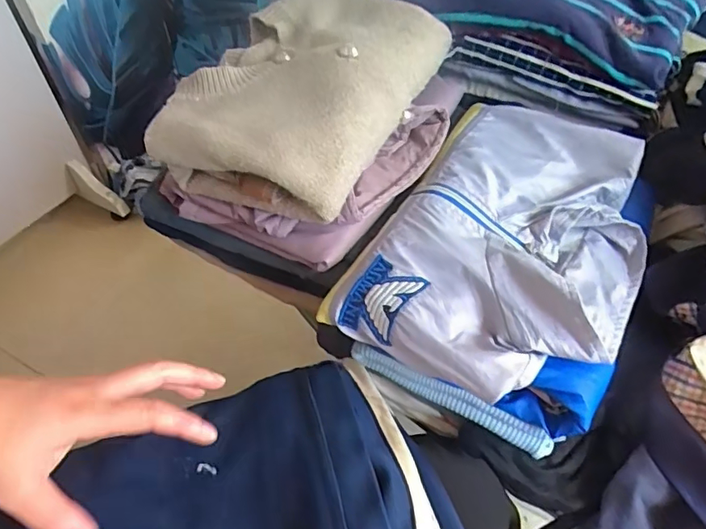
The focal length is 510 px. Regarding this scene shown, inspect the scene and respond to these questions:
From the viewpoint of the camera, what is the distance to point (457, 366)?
1.143ft

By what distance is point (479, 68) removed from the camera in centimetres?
55.6

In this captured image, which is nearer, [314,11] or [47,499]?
[47,499]

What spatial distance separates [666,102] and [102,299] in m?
1.057

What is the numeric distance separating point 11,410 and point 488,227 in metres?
0.365

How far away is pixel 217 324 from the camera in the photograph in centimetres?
106.7

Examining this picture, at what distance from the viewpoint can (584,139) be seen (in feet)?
1.650

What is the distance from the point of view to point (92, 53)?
3.571 ft

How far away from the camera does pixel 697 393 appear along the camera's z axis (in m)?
0.400

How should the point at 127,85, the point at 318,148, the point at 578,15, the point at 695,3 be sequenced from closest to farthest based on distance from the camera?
the point at 318,148 < the point at 578,15 < the point at 695,3 < the point at 127,85

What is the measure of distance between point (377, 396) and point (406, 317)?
0.203 ft

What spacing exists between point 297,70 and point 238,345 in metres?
0.741

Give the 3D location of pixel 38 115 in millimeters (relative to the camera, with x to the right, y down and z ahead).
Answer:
(-679, -321, 1088)

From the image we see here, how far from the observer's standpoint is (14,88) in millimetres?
1050

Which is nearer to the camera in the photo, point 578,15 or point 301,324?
point 578,15

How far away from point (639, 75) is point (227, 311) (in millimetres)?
818

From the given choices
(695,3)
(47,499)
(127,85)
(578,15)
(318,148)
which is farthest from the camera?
(127,85)

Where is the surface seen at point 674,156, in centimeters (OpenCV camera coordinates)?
(31.3, -10.5, 51.3)

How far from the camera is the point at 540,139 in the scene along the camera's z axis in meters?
0.497

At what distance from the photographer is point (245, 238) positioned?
0.473 meters

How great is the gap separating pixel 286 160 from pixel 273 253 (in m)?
0.111

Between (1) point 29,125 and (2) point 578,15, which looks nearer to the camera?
(2) point 578,15

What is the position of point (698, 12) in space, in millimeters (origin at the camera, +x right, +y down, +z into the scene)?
(366, -268, 559)
